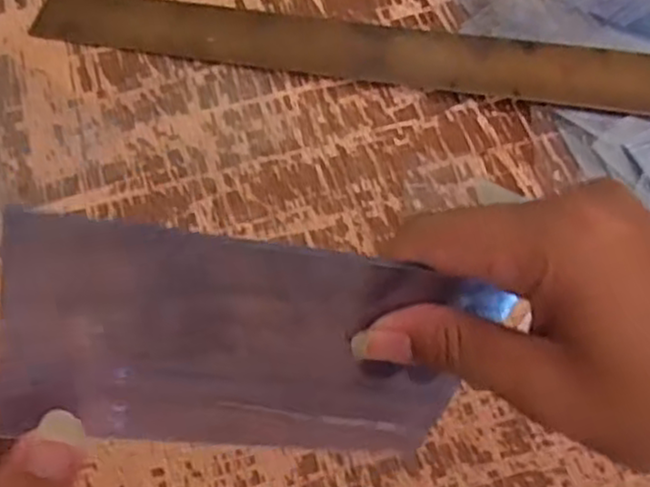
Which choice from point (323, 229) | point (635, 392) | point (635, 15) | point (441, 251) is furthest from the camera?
point (635, 15)

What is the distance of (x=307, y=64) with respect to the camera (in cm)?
48.3

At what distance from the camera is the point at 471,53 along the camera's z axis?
1.529ft

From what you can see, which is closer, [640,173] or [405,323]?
[405,323]

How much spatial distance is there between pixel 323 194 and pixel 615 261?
0.803ft

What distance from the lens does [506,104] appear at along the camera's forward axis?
46.0 centimetres

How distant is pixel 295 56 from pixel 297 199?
114 mm

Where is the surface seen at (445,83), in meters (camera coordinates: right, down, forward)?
(0.076, -0.102, 0.463)

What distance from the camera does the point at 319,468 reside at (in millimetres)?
351

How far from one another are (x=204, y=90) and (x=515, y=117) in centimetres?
20.0

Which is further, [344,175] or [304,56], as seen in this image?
[304,56]

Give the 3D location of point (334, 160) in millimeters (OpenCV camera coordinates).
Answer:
(6, -51, 442)

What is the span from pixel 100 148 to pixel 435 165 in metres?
0.21

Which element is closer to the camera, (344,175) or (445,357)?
(445,357)

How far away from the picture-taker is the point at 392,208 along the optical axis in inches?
16.68

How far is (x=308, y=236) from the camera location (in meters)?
0.42

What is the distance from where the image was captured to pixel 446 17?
1.649ft

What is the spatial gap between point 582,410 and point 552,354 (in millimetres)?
18

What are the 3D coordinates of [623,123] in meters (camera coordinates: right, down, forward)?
(0.180, -0.072, 0.438)

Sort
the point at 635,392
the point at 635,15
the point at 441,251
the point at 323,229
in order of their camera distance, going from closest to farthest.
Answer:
1. the point at 635,392
2. the point at 441,251
3. the point at 323,229
4. the point at 635,15

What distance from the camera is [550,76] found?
455 mm

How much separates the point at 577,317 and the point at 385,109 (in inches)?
11.02

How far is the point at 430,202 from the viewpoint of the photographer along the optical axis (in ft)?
1.40
